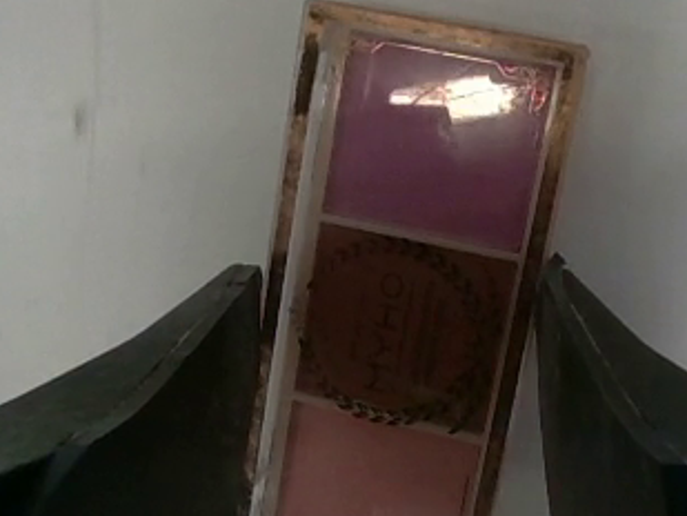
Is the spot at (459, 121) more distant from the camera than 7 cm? Yep
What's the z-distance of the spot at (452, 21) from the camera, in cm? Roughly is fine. Roughly 15 cm
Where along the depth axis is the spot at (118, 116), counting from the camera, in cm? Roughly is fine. Roughly 17 cm
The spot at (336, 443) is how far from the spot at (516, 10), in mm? Roughly 81 mm
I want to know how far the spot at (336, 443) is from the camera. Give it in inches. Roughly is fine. Roughly 6 in
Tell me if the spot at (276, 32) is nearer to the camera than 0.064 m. Nope
